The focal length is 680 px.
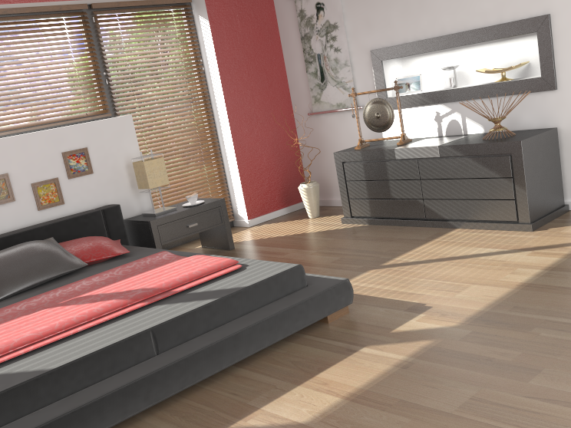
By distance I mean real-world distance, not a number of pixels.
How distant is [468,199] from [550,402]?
2.59m

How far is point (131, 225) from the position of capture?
17.2ft

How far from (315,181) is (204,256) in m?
2.46

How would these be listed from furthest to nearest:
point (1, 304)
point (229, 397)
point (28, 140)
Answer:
point (28, 140) → point (1, 304) → point (229, 397)

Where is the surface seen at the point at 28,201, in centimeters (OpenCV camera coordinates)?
(-182, -9, 489)

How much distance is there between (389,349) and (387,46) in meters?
3.32

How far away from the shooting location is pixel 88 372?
2750 mm

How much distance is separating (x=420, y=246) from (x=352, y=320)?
4.30ft

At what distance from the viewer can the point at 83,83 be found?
5.43m

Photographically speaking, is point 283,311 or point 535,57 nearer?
point 283,311

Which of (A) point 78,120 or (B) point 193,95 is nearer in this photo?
(A) point 78,120

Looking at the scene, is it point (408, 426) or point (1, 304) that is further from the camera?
point (1, 304)

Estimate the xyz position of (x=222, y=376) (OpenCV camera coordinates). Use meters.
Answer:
(-0.29, 0.73, 3.07)

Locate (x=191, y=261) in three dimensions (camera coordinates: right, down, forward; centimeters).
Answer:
(-52, 27, 380)

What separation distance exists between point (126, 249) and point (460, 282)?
7.15 feet

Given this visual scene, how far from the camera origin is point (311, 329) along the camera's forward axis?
11.3 feet

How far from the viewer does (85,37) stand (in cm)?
544

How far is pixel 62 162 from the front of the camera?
505 cm

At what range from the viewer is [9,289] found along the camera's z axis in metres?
3.96

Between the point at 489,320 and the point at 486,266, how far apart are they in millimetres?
837

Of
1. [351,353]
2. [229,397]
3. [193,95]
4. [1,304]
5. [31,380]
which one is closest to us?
[31,380]

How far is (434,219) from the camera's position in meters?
5.07

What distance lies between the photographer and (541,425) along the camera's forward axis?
2.19 metres
